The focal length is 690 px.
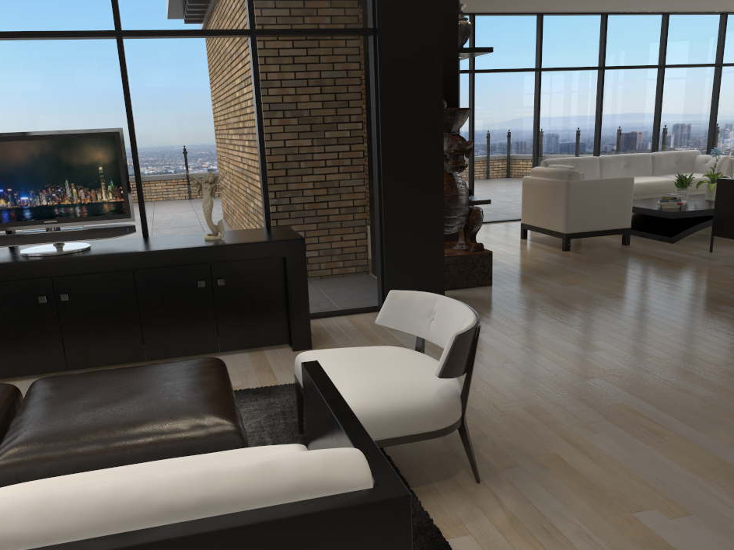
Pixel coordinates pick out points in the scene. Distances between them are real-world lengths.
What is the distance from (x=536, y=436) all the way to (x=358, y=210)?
8.49 feet

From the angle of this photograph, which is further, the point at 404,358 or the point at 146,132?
the point at 146,132

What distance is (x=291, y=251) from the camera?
14.2 ft

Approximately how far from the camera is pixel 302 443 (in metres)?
3.09

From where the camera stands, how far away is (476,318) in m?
2.64

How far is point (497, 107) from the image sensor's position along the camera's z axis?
964 cm

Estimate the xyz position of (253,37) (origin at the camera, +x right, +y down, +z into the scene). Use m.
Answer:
(-0.76, -1.58, 4.74)

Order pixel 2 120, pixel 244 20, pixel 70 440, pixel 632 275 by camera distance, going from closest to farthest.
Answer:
pixel 70 440
pixel 2 120
pixel 244 20
pixel 632 275

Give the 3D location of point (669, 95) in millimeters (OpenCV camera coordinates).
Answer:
(4423, -2601, 10361)

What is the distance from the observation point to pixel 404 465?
2875 millimetres

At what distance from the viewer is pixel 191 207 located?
4882mm

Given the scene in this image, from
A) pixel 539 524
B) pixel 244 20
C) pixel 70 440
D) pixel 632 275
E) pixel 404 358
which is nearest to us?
pixel 70 440

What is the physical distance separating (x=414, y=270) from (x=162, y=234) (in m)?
1.88

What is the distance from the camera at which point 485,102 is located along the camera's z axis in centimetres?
958

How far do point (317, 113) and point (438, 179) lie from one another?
3.35ft

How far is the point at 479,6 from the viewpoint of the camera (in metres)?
8.76

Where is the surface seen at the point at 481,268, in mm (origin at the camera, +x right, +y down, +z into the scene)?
(997, -54, 6016)

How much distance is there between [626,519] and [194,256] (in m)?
2.82

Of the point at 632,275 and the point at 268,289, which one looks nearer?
the point at 268,289

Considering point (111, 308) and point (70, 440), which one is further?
point (111, 308)

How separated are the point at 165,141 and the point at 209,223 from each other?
774 mm

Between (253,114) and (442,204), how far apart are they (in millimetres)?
1540

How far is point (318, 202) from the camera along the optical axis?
5.13m
